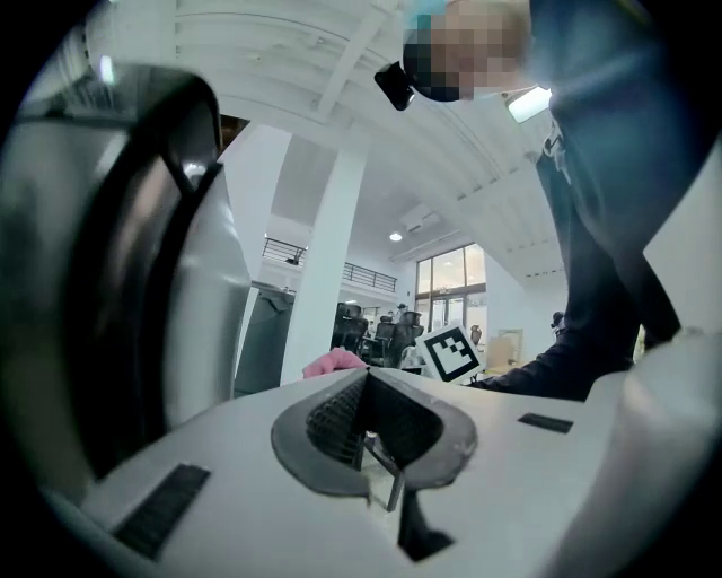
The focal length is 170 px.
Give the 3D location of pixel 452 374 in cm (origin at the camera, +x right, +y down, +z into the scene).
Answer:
(9.6, 9.7, 16.1)

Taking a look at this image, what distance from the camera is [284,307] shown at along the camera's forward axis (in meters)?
1.206

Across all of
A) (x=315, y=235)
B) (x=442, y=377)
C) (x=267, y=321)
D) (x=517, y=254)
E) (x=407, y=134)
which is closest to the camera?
(x=442, y=377)

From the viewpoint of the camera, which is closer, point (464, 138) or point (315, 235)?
point (315, 235)

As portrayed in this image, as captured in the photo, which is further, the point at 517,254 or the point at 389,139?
the point at 517,254

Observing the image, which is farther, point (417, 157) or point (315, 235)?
point (417, 157)

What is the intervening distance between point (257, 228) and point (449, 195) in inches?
120.21

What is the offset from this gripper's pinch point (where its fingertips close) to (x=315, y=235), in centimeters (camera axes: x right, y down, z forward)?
(-29.0, -34.1, 82.7)

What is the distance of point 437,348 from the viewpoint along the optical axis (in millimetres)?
178

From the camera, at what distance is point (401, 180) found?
1.625 metres

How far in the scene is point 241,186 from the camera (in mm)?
1332

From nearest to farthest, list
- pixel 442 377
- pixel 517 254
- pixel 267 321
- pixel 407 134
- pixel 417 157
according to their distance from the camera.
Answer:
1. pixel 442 377
2. pixel 267 321
3. pixel 407 134
4. pixel 417 157
5. pixel 517 254

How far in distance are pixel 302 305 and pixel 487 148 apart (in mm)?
2169

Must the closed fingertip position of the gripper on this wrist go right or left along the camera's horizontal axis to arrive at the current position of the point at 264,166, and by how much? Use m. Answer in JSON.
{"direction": "left", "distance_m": 1.262}

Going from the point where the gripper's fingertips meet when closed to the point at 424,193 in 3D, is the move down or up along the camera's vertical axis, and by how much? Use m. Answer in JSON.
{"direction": "up", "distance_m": 1.105}

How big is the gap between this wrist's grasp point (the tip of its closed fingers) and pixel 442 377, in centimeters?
10.2

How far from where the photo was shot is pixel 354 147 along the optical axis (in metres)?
1.187

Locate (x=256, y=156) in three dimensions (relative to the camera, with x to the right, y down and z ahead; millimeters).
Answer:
(-1107, -1326, 1326)

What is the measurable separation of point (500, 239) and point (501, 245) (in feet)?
0.463

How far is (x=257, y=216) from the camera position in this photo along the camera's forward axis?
2.344m

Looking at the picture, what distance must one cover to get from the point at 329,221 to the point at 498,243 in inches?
120.67

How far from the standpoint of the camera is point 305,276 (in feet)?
2.877

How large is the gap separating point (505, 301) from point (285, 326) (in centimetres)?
532.9

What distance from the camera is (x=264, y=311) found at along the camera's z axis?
113.9 centimetres

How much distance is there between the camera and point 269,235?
19.002 feet

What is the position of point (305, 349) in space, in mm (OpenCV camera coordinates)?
(-308, 333, 826)

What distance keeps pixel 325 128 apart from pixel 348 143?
0.279 meters
